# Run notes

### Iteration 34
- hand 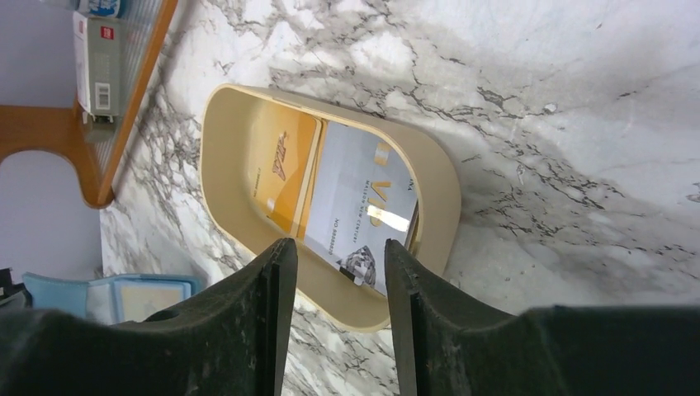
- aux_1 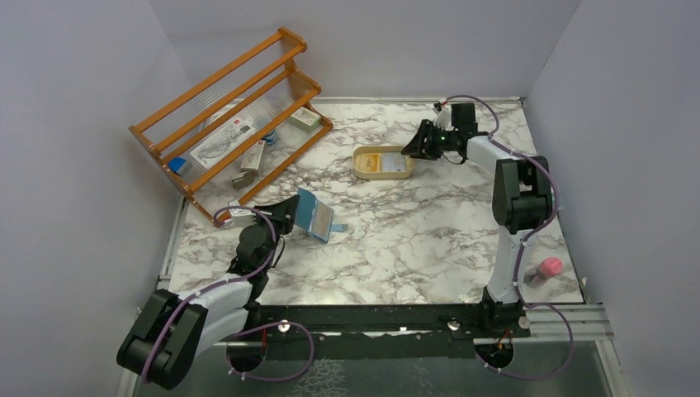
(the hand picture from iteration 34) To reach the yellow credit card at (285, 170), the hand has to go left.

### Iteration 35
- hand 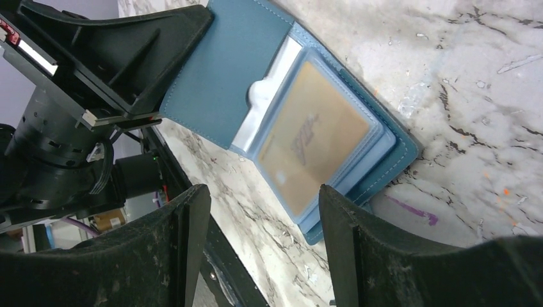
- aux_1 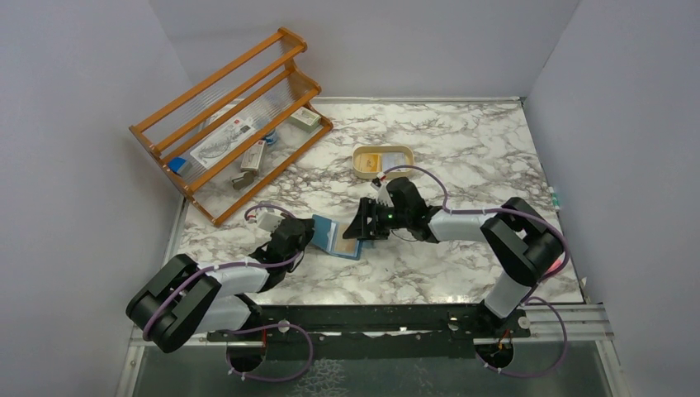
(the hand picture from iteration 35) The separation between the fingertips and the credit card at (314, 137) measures 1.8 inches.
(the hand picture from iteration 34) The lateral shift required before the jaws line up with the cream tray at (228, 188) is 3.6 inches left.
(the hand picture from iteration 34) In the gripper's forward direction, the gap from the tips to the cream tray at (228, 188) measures 4.1 inches.
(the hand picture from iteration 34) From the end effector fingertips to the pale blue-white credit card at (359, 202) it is 2.3 inches.
